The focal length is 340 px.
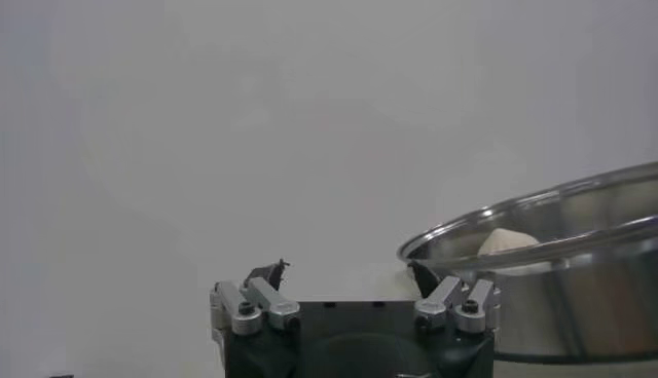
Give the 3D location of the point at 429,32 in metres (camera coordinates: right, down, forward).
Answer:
(0.190, -0.305, 0.649)

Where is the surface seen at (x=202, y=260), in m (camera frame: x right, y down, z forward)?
(-0.223, 0.121, 0.586)

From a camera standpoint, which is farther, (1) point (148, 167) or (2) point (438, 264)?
(1) point (148, 167)

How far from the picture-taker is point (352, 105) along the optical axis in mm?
625

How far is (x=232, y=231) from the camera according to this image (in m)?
0.593

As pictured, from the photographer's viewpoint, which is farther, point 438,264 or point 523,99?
point 523,99

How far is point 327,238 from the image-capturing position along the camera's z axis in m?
0.607

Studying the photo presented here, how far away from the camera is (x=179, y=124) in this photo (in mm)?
592

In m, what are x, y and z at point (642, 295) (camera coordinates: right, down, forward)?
(0.173, 0.058, 0.186)

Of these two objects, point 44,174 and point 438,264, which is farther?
point 44,174

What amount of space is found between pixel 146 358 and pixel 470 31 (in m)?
0.844

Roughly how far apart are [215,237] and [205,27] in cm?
37.6

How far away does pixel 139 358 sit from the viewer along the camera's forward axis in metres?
0.571

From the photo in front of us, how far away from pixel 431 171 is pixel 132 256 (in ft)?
1.809

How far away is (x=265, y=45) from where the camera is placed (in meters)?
0.613

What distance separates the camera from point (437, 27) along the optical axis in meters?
0.652

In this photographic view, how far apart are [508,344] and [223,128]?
0.530 metres

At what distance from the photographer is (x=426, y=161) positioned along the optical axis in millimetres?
631

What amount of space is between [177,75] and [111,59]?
11.5 centimetres

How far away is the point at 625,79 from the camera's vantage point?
0.687 metres

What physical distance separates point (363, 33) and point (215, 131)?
1.084ft
